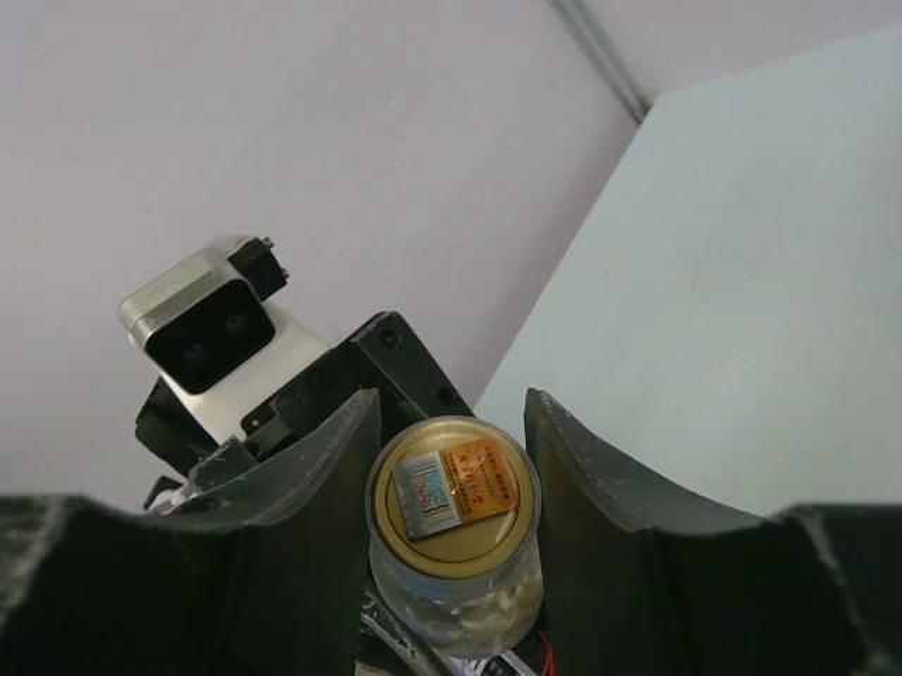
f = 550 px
**How much jaw opening does the label near (461, 485) require? No need to be exact. Answer in a sentence.**
The estimated width of the label near (461, 485) is 2 cm.

**What's the camera's distance to the label near (461, 485)? No need to be exact. Answer in a sentence.**
The camera's distance to the label near (461, 485) comes out to 13 cm.

